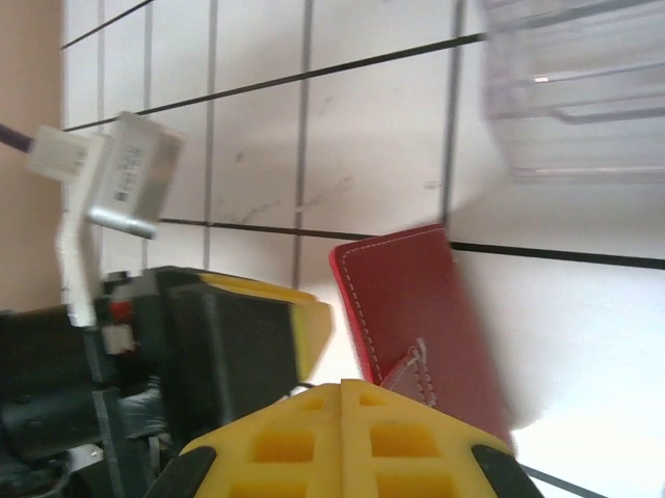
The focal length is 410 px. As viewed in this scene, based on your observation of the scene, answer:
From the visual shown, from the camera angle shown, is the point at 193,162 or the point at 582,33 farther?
the point at 193,162

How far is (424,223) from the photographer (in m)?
0.214

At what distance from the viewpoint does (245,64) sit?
295mm

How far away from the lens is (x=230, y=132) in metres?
0.308

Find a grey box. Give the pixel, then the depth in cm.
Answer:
(130,171), 14.6 cm

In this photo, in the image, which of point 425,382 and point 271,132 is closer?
point 425,382

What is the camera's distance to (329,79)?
248mm

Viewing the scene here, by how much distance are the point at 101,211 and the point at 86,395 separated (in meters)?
0.066

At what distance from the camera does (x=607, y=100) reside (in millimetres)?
161

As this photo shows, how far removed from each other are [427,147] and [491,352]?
0.349 feet

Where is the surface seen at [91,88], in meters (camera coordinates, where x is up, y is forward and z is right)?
(0.185, 0.456, -0.269)

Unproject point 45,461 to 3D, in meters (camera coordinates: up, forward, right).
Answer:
(-0.077, 0.151, -0.107)

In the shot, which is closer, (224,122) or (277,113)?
(277,113)

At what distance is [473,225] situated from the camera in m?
0.198

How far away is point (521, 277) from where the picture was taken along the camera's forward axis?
0.185 metres

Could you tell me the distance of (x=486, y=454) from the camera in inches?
2.37

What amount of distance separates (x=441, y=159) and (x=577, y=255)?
7.7 centimetres

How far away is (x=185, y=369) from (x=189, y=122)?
9.87 inches
